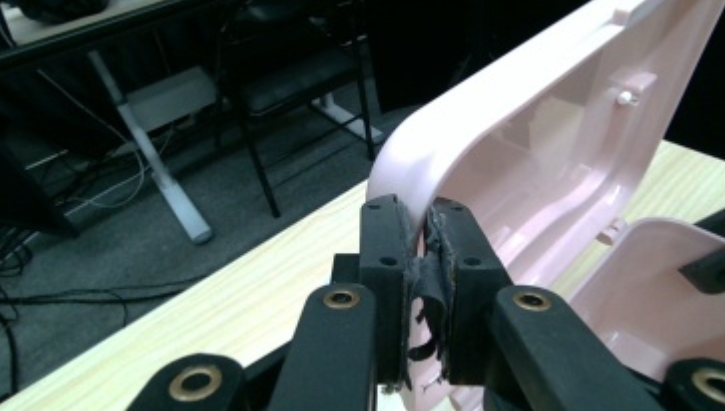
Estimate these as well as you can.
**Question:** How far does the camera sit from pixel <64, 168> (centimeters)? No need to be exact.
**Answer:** About 190 centimeters

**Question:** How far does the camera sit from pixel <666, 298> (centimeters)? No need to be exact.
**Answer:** About 30 centimeters

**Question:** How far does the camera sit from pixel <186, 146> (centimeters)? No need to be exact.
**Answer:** About 192 centimeters

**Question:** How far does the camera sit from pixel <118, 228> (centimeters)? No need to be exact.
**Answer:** About 157 centimeters

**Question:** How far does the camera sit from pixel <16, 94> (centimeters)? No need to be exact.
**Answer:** About 162 centimeters

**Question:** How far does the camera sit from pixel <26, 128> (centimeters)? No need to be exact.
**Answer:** About 171 centimeters

